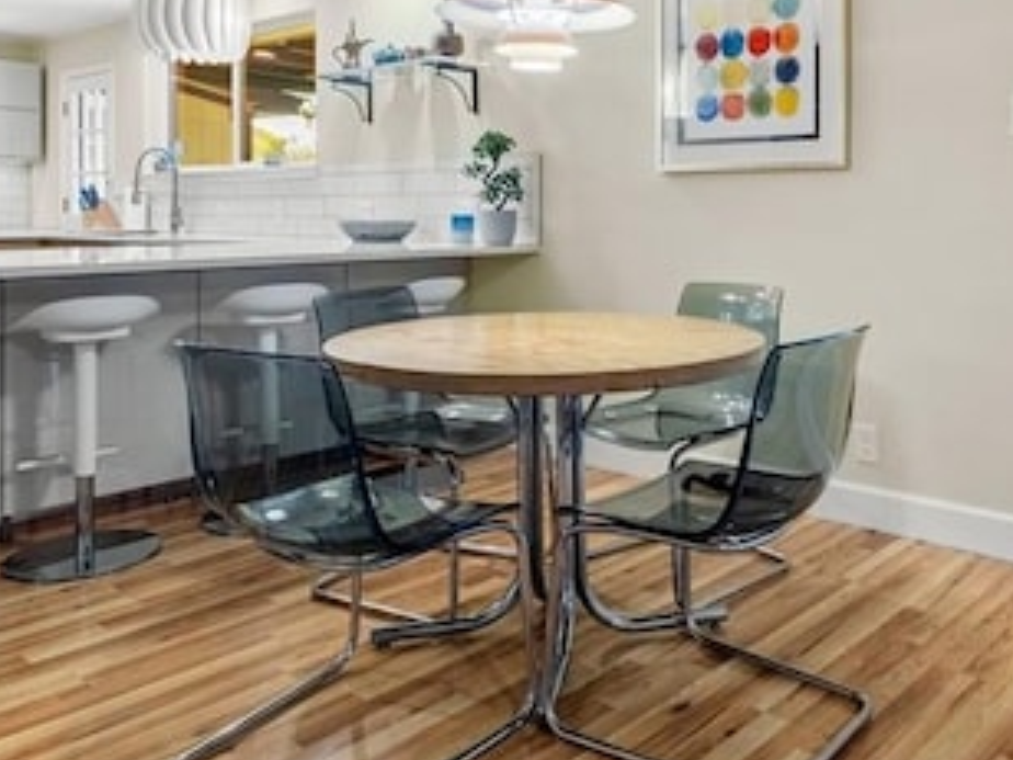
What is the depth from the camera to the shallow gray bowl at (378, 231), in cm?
441.8
